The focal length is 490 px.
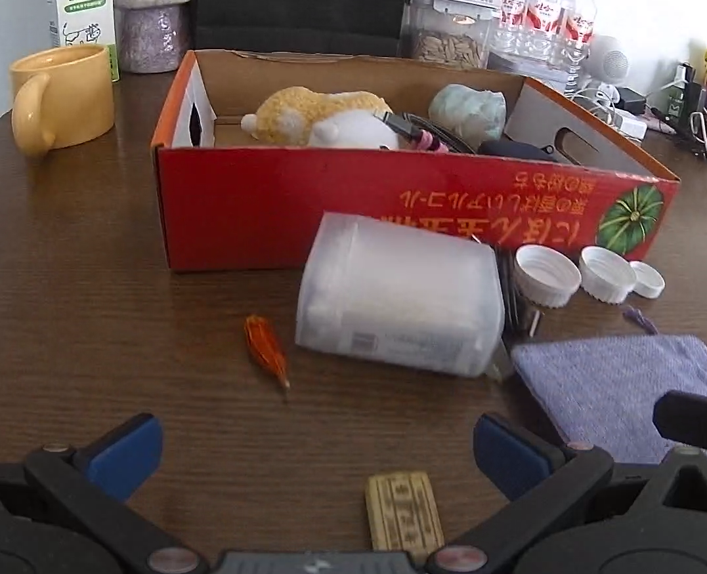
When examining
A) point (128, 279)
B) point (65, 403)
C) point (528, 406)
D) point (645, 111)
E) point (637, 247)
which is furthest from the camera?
point (645, 111)

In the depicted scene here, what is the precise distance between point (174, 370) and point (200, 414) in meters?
0.026

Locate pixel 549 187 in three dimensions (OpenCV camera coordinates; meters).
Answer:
(0.110, -0.055, 0.255)

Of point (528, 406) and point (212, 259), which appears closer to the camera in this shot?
point (528, 406)

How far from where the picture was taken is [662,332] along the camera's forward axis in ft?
0.851

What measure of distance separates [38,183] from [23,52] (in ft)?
1.610

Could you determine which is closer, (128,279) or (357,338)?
(357,338)

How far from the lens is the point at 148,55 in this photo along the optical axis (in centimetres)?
53.8

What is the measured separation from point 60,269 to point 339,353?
0.531 feet

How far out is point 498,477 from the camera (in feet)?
0.391

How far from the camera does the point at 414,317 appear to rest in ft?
0.626

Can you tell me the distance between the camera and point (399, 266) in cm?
20.3

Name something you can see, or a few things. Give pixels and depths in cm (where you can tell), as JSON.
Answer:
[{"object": "red cardboard box", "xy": [388, 207], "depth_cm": 24.2}, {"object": "dark case", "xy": [519, 148], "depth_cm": 38.4}, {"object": "coiled cable", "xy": [421, 135]}, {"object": "translucent plastic container", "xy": [401, 300], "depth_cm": 19.2}, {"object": "small tan block", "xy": [404, 509], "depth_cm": 14.8}, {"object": "yellow mug", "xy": [63, 92], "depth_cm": 32.6}]

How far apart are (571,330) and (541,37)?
563 millimetres

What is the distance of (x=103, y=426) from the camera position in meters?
0.167

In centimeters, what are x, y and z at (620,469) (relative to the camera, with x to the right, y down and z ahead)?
(5.6, 3.7, 8.6)

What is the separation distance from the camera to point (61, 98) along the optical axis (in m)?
0.328

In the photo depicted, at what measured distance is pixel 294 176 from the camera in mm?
218
